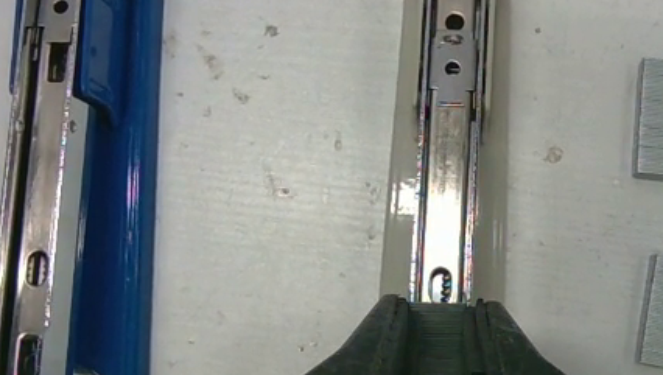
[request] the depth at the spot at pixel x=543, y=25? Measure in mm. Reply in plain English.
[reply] Relative to the camera, the spot at pixel x=543, y=25 sits at a depth of 203 mm.
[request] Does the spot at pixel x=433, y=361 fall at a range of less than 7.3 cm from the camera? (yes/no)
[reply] no
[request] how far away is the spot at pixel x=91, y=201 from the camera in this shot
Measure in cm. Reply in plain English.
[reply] Relative to the camera, the spot at pixel x=91, y=201 sits at a depth of 20.6 cm.
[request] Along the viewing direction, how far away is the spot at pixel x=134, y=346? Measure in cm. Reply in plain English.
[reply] The camera is separated from the spot at pixel x=134, y=346 by 20.3 cm.
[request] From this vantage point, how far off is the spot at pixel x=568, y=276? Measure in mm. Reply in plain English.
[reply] The camera sees the spot at pixel x=568, y=276 at a depth of 188 mm.
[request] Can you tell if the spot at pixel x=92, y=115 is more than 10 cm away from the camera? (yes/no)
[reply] yes
